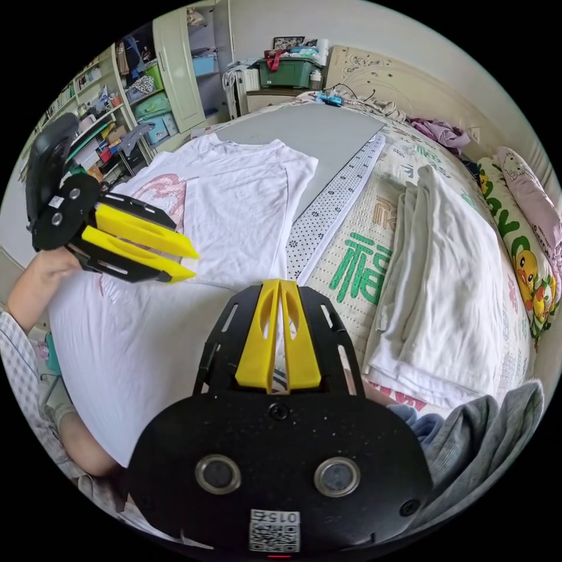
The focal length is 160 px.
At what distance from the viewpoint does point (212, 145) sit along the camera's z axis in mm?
387

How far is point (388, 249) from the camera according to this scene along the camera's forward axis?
9.75 inches

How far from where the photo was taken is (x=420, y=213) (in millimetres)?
234

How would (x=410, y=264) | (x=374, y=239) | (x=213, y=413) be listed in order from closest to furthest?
1. (x=213, y=413)
2. (x=410, y=264)
3. (x=374, y=239)

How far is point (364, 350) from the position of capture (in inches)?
7.50

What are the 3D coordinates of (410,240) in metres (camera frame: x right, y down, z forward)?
(0.219, -0.076, 0.228)

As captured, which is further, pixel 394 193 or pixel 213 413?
pixel 394 193

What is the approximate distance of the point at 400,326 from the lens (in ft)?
0.59

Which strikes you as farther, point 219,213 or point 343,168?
point 343,168

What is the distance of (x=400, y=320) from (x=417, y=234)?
163 mm

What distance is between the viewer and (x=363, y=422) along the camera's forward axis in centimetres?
3.9

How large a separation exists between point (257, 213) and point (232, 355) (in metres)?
0.24

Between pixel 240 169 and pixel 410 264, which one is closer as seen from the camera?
pixel 410 264

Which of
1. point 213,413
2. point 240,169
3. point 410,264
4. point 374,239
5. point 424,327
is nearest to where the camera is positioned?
point 213,413

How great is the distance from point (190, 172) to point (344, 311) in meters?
0.47

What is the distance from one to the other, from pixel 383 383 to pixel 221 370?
7.75 inches

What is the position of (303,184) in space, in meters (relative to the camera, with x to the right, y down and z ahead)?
(0.040, -0.194, 0.283)

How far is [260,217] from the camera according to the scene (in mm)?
256

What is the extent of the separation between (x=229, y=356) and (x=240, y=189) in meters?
0.31

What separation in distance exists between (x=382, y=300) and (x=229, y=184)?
34.9 cm

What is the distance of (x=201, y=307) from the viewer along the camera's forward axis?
0.602ft

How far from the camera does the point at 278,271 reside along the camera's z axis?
219 mm

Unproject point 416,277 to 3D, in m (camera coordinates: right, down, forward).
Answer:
(0.199, -0.010, 0.198)
